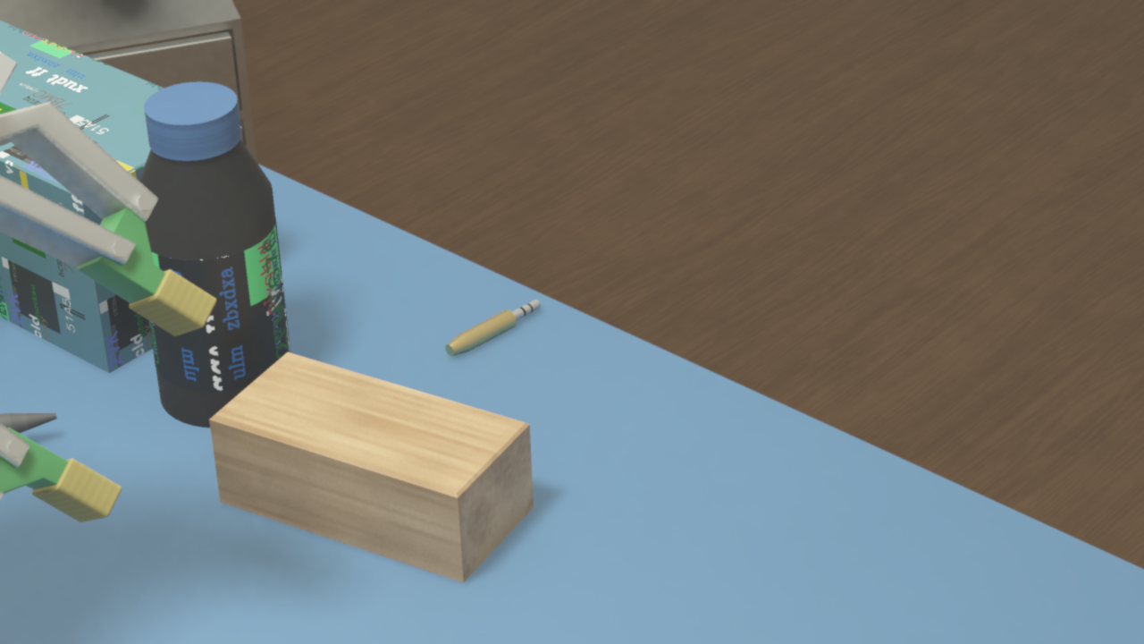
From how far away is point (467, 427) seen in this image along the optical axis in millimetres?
783

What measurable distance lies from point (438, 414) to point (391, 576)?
53 mm

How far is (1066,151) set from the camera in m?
2.921

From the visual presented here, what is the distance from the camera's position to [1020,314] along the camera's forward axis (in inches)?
103.40

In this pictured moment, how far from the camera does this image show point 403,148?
117.22 inches

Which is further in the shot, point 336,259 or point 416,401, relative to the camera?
point 336,259

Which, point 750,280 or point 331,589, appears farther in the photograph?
point 750,280

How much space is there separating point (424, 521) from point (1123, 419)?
1.792 m

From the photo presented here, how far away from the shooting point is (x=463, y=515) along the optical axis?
76.0 cm

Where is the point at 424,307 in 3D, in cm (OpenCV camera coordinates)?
(-5.4, -0.5, 90.9)

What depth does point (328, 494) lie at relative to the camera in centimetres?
78.2

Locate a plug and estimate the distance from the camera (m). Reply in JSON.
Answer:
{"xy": [489, 329], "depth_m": 0.884}

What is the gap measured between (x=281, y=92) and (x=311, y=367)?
2333 millimetres

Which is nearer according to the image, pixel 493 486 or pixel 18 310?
pixel 493 486

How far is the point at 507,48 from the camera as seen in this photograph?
3196 mm

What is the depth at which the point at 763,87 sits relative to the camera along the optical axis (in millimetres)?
3083

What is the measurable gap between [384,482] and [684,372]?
0.143 metres

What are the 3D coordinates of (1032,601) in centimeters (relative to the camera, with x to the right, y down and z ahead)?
(13.9, 8.5, 75.6)
